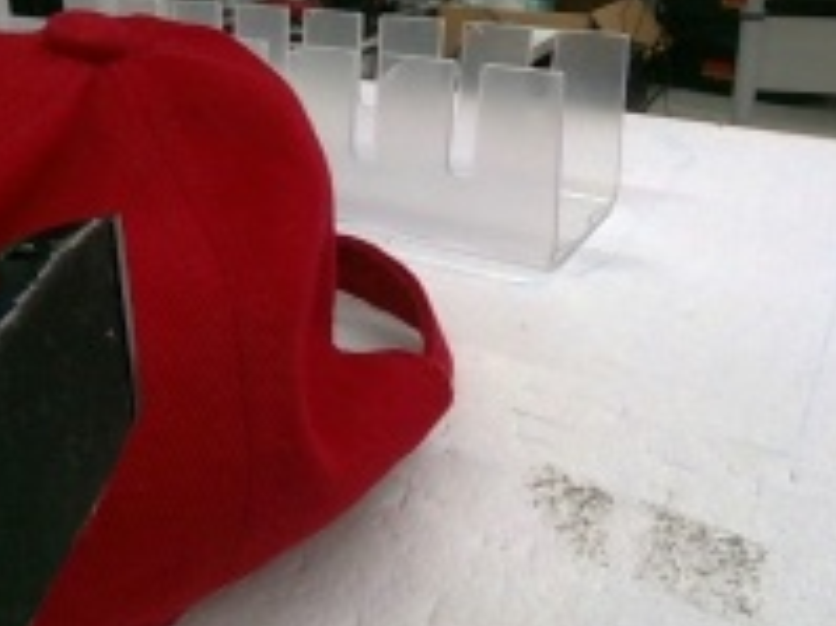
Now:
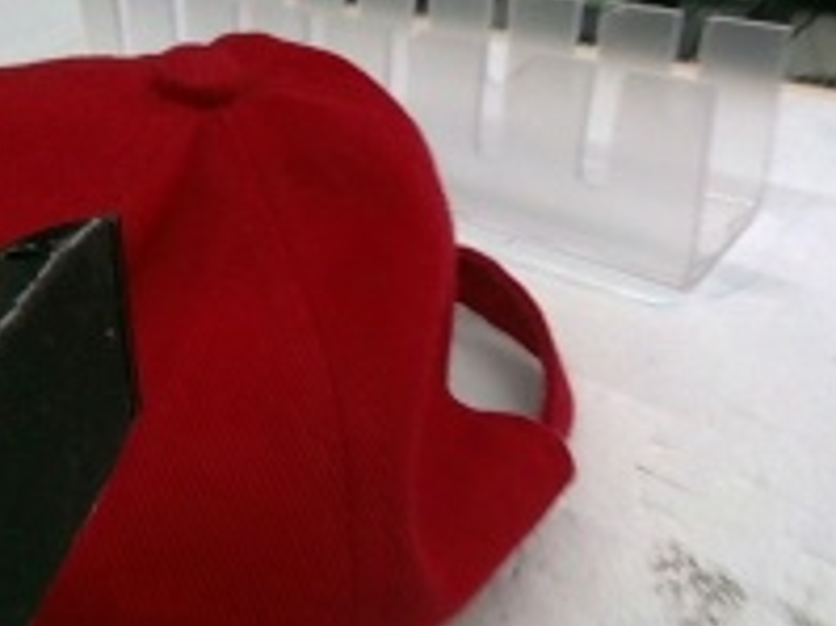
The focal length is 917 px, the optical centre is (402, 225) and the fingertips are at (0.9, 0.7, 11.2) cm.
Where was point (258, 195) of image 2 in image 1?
[148, 136]
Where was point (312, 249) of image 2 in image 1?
[200, 180]
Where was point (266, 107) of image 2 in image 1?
[154, 65]
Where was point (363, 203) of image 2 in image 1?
[245, 143]
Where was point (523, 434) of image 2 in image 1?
[404, 364]
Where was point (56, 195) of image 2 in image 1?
out of view
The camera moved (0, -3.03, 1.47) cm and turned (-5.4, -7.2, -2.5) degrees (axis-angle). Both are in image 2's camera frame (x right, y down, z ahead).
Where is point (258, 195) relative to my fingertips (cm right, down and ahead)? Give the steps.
Same point in image 1: (148, 136)
Lens distortion: small
Corrected for the turn = (148, 136) rotated by (5.4, 7.2, 2.5) degrees = (272, 43)
Parallax in y = 43 - 195 = -152 px
Pixels from centre = 43 - 225 = -182 px
Depth = (focal length * move down - pixels from centre * move ahead) / parallax = (917 * (-3.03) - (-182) * 1.47) / (-152) = (-2778.51 - (-267.54)) / (-152) = -2510.97 / (-152) = 16.5 cm
Right of the camera = (x - centre x) * depth / focal length = (258 - 402) * 16.5 / 917 = -2.6 cm
Down from the camera = (y - centre y) * depth / focal length = (195 - 225) * 16.5 / 917 = -0.5 cm
From the fingertips = (right, down, depth) - fingertips = (-2.6, -0.5, 16.5) - (0.9, 0.7, 11.2) = (-3.5, -1.2, 5.3) cm
Between the fingers? no
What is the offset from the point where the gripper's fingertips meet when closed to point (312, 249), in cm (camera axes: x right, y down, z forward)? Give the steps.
Same point in image 1: (200, 180)
Lens distortion: small
Corrected for the turn = (200, 180) rotated by (5.4, 7.2, 2.5) degrees = (321, 88)
Parallax in y = 88 - 249 = -161 px
Pixels from centre = 88 - 225 = -137 px
Depth = (focal length * move down - pixels from centre * move ahead) / parallax = (917 * (-3.03) - (-137) * 1.47) / (-161) = (-2778.51 - (-201.39)) / (-161) = -2577.12 / (-161) = 16.0 cm
Right of the camera = (x - centre x) * depth / focal length = (312 - 402) * 16.0 / 917 = -1.6 cm
Down from the camera = (y - centre y) * depth / focal length = (249 - 225) * 16.0 / 917 = 0.4 cm
From the fingertips = (right, down, depth) - fingertips = (-1.6, 0.4, 16.0) - (0.9, 0.7, 11.2) = (-2.5, -0.3, 4.8) cm
Between the fingers? no
